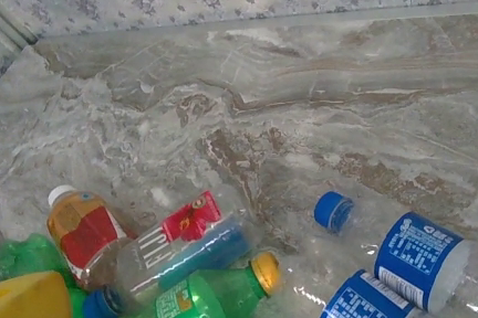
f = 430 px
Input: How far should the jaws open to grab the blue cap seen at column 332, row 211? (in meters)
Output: Edge to edge, the blue cap seen at column 332, row 211 spans 0.027 m.
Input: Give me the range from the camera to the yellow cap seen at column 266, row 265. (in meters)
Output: The yellow cap seen at column 266, row 265 sits 0.325 m from the camera.
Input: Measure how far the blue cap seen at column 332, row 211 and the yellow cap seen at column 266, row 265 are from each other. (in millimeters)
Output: The vector from the blue cap seen at column 332, row 211 to the yellow cap seen at column 266, row 265 has a length of 66 mm.
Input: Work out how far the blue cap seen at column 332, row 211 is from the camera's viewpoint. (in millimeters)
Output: From the lens, the blue cap seen at column 332, row 211 is about 341 mm away.
